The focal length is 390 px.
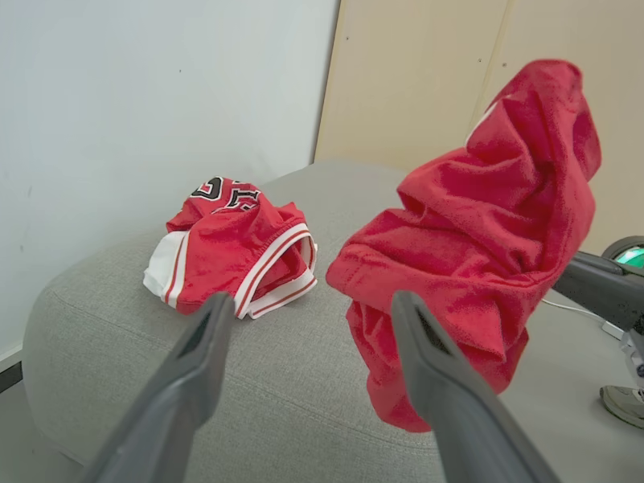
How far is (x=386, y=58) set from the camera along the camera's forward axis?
1.439 m

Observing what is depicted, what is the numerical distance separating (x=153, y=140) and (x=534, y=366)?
1121 millimetres

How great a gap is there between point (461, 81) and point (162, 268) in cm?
129.5

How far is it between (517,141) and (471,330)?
0.084 metres

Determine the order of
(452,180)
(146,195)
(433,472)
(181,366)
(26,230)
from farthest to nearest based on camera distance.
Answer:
(146,195) → (26,230) → (433,472) → (452,180) → (181,366)

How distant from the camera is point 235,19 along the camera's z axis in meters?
1.014

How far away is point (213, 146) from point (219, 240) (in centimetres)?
74.0

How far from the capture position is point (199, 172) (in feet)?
3.470

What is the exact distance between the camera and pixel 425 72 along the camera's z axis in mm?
1411

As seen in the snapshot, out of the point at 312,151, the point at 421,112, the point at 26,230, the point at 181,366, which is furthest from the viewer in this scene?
the point at 312,151

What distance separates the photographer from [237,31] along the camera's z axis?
3.390 ft

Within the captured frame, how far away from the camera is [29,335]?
17.61 inches

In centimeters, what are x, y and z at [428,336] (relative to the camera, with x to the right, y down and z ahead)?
(2.5, 2.2, 9.1)

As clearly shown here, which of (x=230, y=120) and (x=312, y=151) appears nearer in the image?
(x=230, y=120)

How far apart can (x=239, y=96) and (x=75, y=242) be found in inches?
24.33

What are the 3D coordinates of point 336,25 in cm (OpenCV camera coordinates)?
(5.4, -82.7, 156.0)

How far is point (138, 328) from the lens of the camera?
411mm

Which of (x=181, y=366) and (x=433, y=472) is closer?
(x=181, y=366)

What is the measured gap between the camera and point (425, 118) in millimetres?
1458

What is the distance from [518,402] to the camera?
918 mm

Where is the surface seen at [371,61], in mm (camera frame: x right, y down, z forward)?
(174, -643, 1459)

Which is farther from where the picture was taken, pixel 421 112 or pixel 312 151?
pixel 312 151
